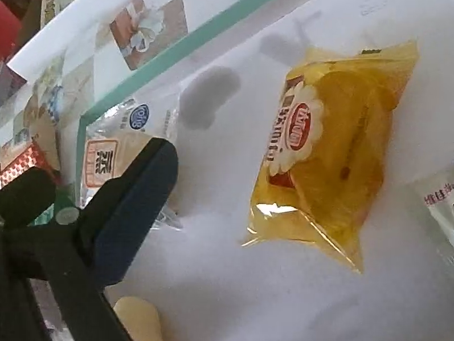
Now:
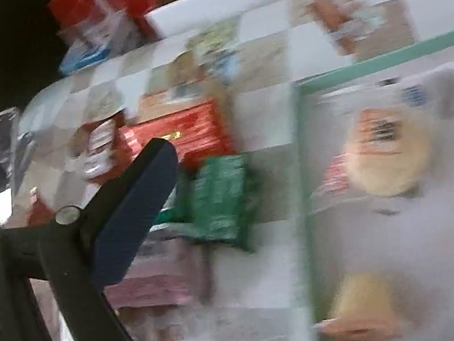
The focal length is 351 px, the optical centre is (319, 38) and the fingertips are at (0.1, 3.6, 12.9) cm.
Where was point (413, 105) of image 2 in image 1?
[138, 126]
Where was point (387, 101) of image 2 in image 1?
[118, 126]
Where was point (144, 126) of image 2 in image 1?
[3, 175]
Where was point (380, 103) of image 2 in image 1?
[114, 129]
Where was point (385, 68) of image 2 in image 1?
[146, 82]
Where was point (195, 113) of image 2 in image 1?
[24, 157]
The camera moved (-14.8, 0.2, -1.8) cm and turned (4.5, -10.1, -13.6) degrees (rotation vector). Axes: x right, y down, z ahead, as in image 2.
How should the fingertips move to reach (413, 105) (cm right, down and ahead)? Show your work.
In image 1: (138, 126)
Lens distortion: too large to triangulate
Depth by eye ≈ 21.4 cm
Right of the camera ≈ 5.9 cm
Down from the camera ≈ 4.2 cm
From the fingertips = (right, down, depth) − fingertips = (5.9, 4.2, 21.4) − (0.1, 3.6, 12.9) = (5.8, 0.6, 8.5) cm
Is that point where the fingertips would close? no
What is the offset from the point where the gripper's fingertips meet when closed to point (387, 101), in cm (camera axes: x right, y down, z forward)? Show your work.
In image 1: (118, 126)
Lens distortion: too large to triangulate
Depth by eye ≈ 21.9 cm
Right of the camera = (x − centre x) × depth / focal length = (387 − 319) × 21.9 / 351 = 4.2 cm
Down from the camera = (y − centre y) × depth / focal length = (101 − 38) × 21.9 / 351 = 3.9 cm
From the fingertips = (right, down, depth) − fingertips = (4.2, 3.9, 21.9) − (0.1, 3.6, 12.9) = (4.1, 0.3, 9.0) cm
Is that point where the fingertips would close? no
